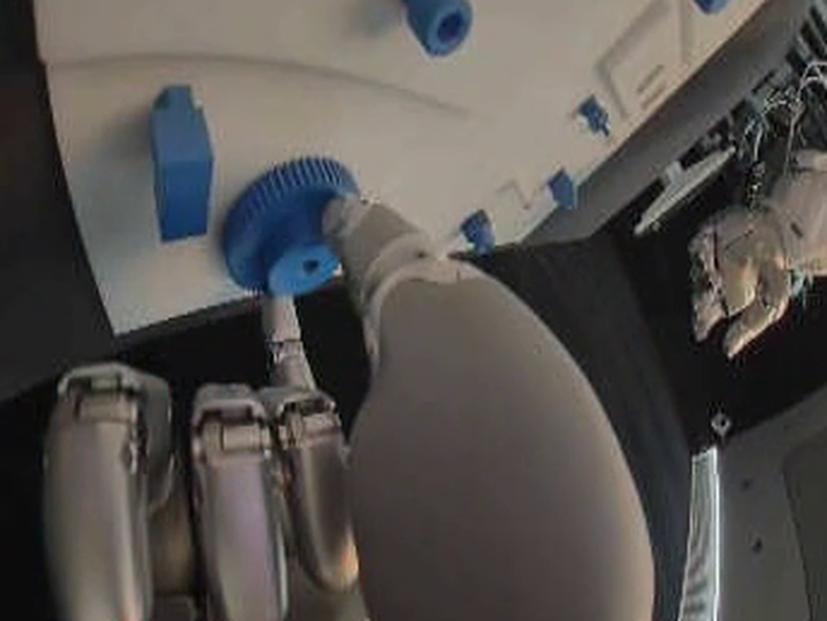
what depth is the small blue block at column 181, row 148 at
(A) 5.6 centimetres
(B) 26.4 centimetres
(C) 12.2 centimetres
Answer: (A) 5.6 centimetres
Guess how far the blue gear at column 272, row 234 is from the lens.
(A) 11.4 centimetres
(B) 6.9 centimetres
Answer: (A) 11.4 centimetres
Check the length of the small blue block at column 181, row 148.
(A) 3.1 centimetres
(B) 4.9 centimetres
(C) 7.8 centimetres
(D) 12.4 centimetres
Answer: (A) 3.1 centimetres
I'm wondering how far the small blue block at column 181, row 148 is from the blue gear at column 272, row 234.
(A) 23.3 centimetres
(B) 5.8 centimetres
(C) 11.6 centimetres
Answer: (B) 5.8 centimetres
